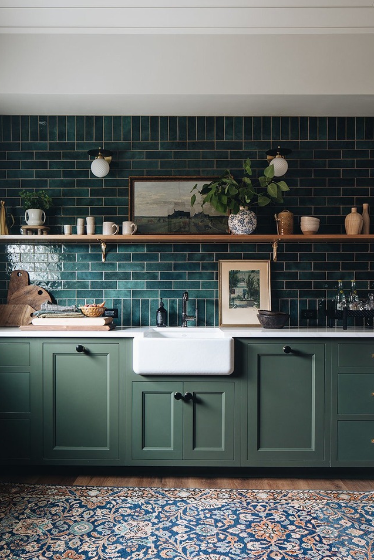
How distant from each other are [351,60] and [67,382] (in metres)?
2.74

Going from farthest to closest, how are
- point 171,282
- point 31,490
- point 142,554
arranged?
point 171,282
point 31,490
point 142,554

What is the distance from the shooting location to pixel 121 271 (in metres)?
3.52

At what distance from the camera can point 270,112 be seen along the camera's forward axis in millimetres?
3472

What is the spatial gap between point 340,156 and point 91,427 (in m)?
2.58

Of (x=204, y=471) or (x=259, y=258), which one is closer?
(x=204, y=471)

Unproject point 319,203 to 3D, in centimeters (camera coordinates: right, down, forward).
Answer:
(98, -57, 353)

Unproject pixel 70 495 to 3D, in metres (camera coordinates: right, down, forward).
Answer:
(-0.65, 1.21, 2.67)

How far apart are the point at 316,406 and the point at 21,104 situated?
9.27ft

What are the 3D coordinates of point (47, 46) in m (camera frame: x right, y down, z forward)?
(-0.92, -1.54, 3.13)

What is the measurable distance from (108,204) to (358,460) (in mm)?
2409

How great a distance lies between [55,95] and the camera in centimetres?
317

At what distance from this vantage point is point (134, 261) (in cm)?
353

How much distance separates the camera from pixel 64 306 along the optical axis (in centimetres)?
348

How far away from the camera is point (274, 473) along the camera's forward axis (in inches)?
117

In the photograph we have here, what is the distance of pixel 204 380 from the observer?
9.41ft

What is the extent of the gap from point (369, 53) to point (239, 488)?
286 centimetres

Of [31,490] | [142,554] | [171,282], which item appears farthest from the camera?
[171,282]

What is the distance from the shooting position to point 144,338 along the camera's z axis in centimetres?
281

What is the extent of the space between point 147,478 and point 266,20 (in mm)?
2962

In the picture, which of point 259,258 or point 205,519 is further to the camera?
point 259,258

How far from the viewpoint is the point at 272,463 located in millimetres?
2883

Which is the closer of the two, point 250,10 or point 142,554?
point 142,554
